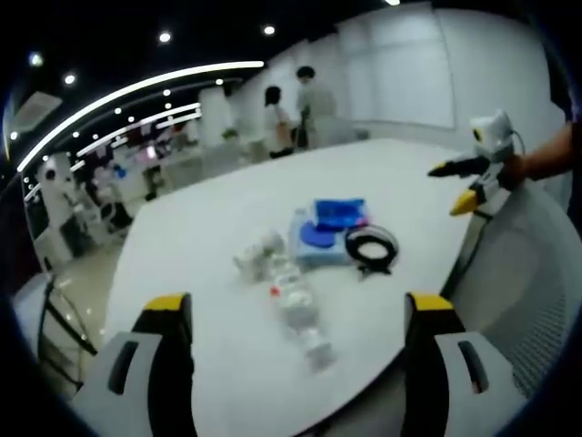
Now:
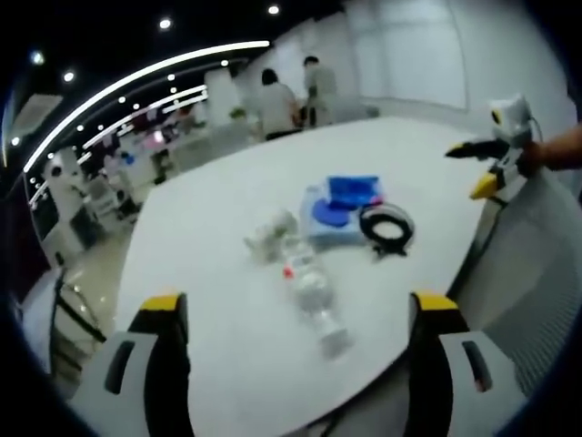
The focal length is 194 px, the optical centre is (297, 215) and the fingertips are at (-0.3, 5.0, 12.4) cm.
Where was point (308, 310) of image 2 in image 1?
[295, 327]
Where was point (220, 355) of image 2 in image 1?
[211, 368]
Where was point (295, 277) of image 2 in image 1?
[281, 295]
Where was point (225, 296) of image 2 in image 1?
[214, 312]
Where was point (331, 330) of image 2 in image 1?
[316, 344]
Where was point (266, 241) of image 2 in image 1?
[255, 261]
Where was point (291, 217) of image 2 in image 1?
[279, 238]
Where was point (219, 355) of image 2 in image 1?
[210, 368]
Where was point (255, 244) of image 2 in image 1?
[243, 264]
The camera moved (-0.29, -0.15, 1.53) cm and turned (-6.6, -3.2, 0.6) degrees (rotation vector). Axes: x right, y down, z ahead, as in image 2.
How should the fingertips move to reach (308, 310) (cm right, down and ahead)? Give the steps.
Same point in image 1: (295, 327)
Lens distortion: too large to triangulate
Depth by eye ≈ 22.4 cm
Right of the camera ≈ 1.4 cm
Down from the camera ≈ 12.0 cm
From the fingertips = (right, down, depth) − fingertips = (1.4, 12.0, 22.4) − (-0.3, 5.0, 12.4) = (1.7, 7.0, 10.0) cm
Is that point where the fingertips would close? no
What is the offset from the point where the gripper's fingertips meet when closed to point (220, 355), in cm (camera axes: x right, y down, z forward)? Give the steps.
Same point in image 1: (211, 368)
Lens distortion: too large to triangulate
Depth by eye ≈ 19.3 cm
Right of the camera ≈ -10.3 cm
Down from the camera ≈ 18.6 cm
From the fingertips = (right, down, depth) − fingertips = (-10.3, 18.6, 19.3) − (-0.3, 5.0, 12.4) = (-10.0, 13.6, 6.9) cm
Is that point where the fingertips would close? no
